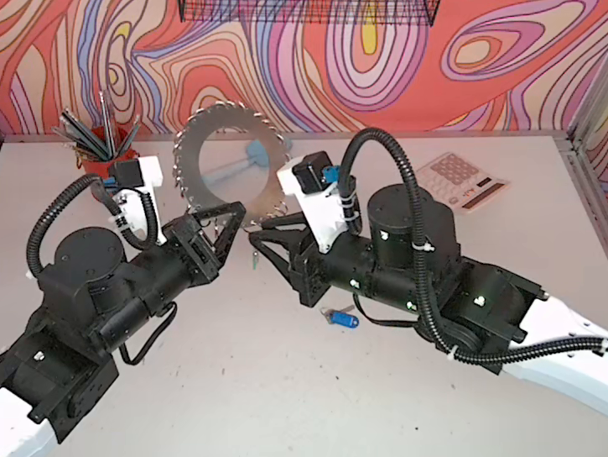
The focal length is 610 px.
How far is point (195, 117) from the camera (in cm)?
66.7
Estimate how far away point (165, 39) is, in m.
1.118
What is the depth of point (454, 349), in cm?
50.8
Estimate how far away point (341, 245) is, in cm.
60.3
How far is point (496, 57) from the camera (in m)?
1.161
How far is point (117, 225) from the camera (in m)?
0.601
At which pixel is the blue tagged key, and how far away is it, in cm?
(334, 317), 97.9 cm
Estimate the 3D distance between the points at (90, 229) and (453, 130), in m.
0.947
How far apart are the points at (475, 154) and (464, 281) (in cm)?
74.5
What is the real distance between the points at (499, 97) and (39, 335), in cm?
101.1
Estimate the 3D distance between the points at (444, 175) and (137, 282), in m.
0.754
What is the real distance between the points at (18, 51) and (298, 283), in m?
0.780
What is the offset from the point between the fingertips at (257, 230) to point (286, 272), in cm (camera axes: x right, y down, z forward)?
3.1, 4.2, -3.8
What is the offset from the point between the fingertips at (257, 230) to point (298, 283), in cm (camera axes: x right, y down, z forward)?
4.3, 5.1, -5.7
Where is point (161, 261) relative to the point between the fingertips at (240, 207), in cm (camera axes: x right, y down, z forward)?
-7.3, 5.2, -7.9
